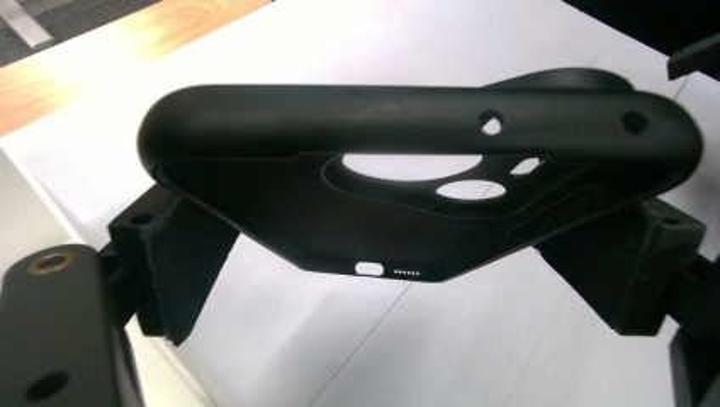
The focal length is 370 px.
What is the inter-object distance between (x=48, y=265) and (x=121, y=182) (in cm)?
23.8

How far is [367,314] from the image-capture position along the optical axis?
0.247 metres

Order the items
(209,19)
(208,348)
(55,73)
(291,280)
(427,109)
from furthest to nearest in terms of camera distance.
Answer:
(209,19)
(55,73)
(291,280)
(208,348)
(427,109)

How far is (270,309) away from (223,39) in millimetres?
266

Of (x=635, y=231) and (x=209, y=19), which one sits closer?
(x=635, y=231)

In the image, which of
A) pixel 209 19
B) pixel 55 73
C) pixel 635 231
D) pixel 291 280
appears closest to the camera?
pixel 635 231

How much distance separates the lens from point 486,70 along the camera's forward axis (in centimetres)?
38.3

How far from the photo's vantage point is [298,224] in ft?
0.277

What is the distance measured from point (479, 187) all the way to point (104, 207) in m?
0.285

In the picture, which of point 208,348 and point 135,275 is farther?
point 208,348

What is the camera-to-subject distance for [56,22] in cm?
122.1

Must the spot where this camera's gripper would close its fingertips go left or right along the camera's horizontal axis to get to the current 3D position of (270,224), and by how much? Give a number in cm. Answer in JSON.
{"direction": "left", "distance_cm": 2.5}

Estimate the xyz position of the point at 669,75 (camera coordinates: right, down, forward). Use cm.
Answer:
(26.2, -10.9, 30.9)

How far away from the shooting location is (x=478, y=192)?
30.5 cm

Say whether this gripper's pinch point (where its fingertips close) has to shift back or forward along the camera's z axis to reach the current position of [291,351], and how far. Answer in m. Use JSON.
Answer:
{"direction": "forward", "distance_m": 0.121}

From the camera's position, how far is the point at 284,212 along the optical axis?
8.0 centimetres

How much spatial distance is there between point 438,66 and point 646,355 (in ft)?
0.986

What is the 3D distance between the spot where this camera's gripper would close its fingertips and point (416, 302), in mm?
168

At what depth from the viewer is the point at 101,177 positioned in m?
0.270

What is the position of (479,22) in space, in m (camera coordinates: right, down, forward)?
(0.138, -0.209, 0.422)

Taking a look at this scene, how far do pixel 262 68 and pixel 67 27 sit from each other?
1.323 meters

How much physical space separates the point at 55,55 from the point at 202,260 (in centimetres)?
39.1

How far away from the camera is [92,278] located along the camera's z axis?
0.203 ft

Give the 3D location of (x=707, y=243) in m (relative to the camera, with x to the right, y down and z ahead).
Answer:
(0.298, 0.034, 0.314)

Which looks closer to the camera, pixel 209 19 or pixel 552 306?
pixel 552 306

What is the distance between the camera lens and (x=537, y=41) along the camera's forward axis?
42.0 centimetres

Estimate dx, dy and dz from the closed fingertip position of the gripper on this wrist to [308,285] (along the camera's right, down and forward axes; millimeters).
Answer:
(-40, 60, 143)
